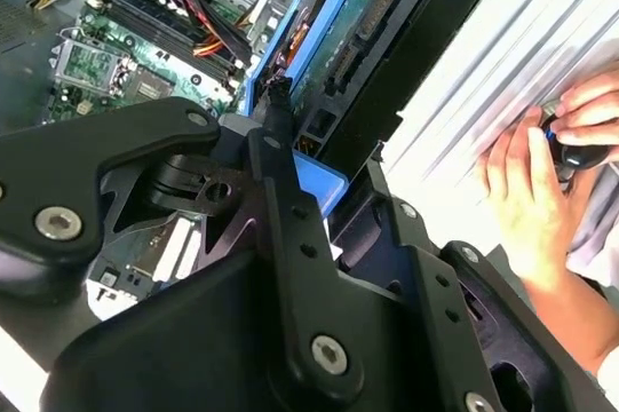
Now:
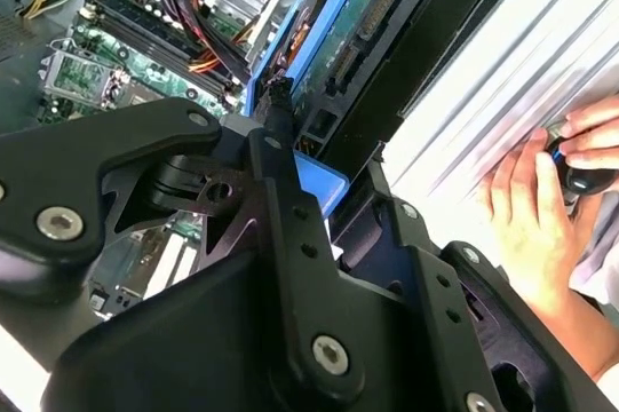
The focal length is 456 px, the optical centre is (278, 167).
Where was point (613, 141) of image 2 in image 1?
[601, 117]
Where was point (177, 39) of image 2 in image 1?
[182, 26]
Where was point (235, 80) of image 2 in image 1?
[238, 64]
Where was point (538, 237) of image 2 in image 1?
[533, 211]
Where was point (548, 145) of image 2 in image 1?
[542, 123]
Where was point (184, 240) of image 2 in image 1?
[191, 225]
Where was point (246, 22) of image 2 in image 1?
[247, 7]
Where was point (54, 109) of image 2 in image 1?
[64, 97]
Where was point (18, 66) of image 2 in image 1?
[30, 55]
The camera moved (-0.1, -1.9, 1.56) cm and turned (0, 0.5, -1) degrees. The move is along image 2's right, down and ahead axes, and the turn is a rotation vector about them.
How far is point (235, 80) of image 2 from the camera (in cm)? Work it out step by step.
Same point in image 1: (238, 64)
Lens distortion: small
Without the rotation = (238, 64) rotated by (0, -0.5, 1) degrees = (236, 63)
Disparity in y = 63 - 80 = -17 px
Pixels from centre = 63 - 167 = -104 px
Depth = (focal length × move down - pixels from centre × move ahead) / disparity = (456 × (-1.9) - (-104) × 1.56) / (-17) = (-866.4 - (-162.24)) / (-17) = -704.16 / (-17) = 41.4 cm
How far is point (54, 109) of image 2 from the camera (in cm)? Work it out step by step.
Same point in image 1: (64, 97)
Lens distortion: small
Without the rotation = (64, 97) rotated by (0, -0.5, 1) degrees = (60, 93)
Disparity in y = 93 - 109 = -16 px
Pixels from centre = 93 - 167 = -74 px
Depth = (focal length × move down - pixels from centre × move ahead) / disparity = (456 × (-1.9) - (-74) × 1.56) / (-16) = (-866.4 - (-115.44)) / (-16) = -750.96 / (-16) = 46.9 cm
